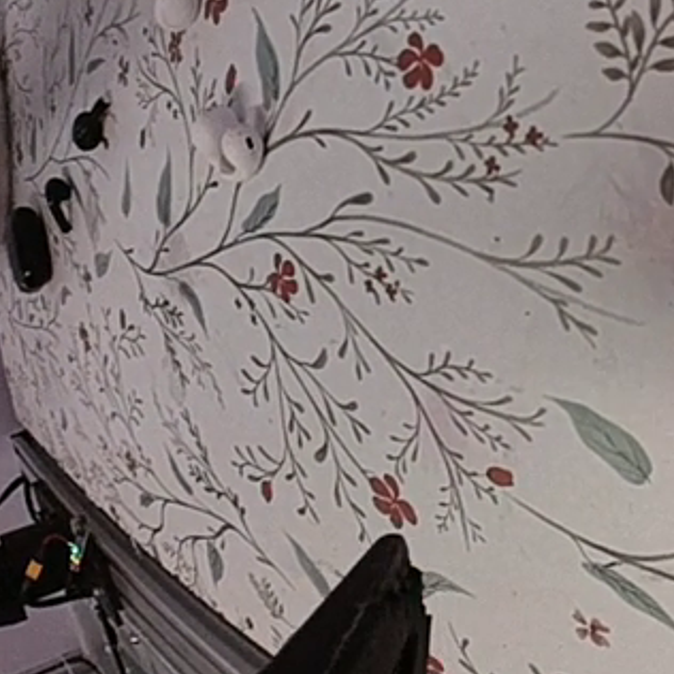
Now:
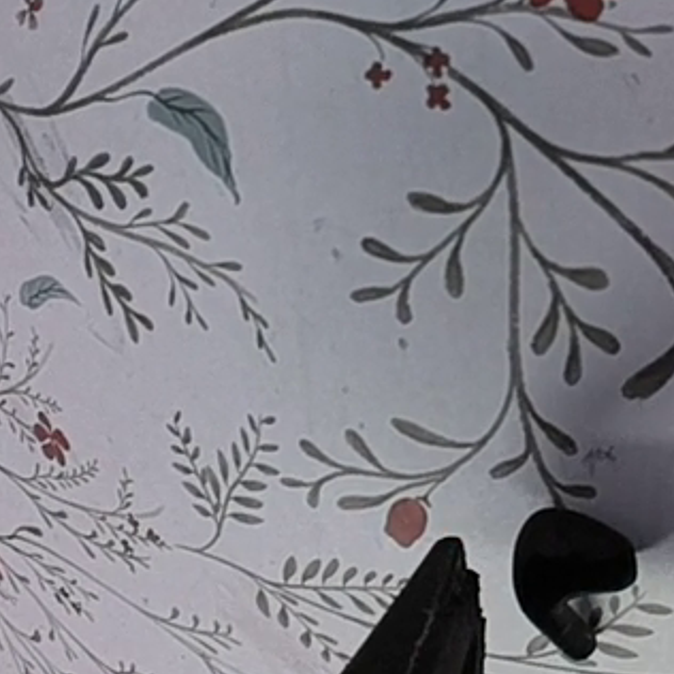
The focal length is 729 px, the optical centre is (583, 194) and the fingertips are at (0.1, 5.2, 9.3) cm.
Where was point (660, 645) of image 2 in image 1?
out of view
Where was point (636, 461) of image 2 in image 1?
out of view
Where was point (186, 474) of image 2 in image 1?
[603, 32]
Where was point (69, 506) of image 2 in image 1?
[422, 141]
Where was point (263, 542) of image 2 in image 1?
out of view
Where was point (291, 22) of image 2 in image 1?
out of view
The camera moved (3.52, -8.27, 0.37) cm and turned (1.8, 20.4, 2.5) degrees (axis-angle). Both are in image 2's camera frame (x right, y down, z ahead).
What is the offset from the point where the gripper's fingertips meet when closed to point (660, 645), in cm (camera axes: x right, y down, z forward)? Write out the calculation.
Match in image 1: out of view, so can't triangulate
Depth by eye: about 10.6 cm
Right of the camera: about 1.3 cm
Down from the camera: about 7.6 cm
From the fingertips = (right, down, depth) - fingertips = (1.3, 7.6, 10.6) - (0.1, 5.2, 9.3) = (1.2, 2.4, 1.3) cm
Between the fingers? no
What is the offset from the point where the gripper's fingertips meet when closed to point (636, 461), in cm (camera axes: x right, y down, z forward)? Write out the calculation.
Match in image 1: out of view, so can't triangulate
Depth by eye: about 10.3 cm
Right of the camera: about 0.8 cm
Down from the camera: about 4.0 cm
From the fingertips = (right, down, depth) - fingertips = (0.8, 4.0, 10.3) - (0.1, 5.2, 9.3) = (0.7, -1.2, 1.0) cm
Between the fingers? maybe
